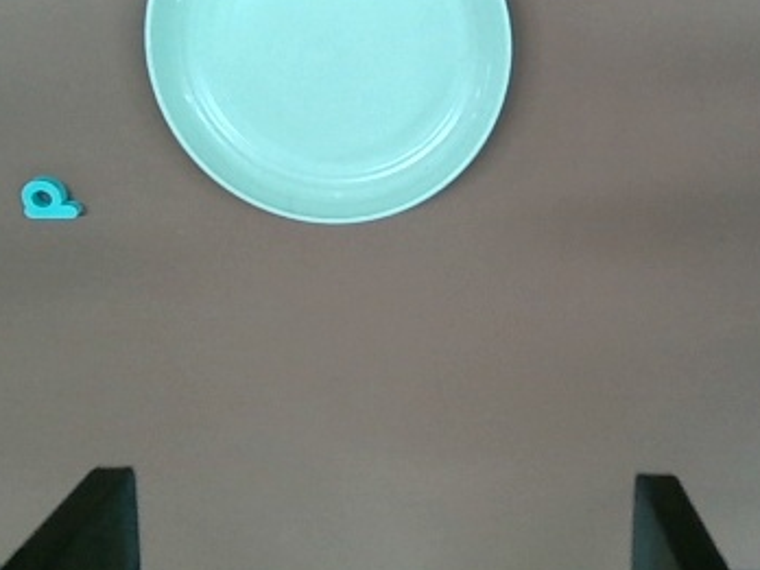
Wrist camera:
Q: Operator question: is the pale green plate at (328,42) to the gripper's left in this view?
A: Yes.
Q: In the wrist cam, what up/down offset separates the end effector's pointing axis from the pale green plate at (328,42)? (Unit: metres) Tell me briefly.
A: 0.103 m up.
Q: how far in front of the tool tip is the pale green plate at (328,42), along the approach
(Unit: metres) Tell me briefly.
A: Around 0.328 m forward.
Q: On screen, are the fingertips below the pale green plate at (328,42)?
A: Yes.
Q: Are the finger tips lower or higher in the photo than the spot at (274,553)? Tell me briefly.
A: In the photo, the finger tips appear higher than the spot at (274,553).
